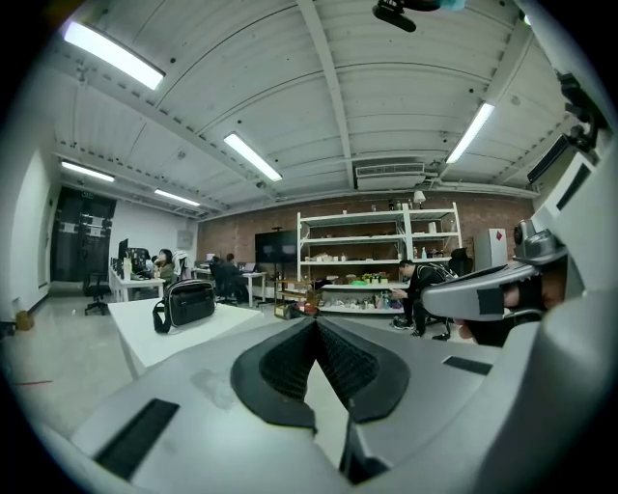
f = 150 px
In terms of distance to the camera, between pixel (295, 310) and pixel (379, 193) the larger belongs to pixel (379, 193).
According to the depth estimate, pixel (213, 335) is 0.4 m from the camera.
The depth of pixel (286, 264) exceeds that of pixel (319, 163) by 1.2 m.
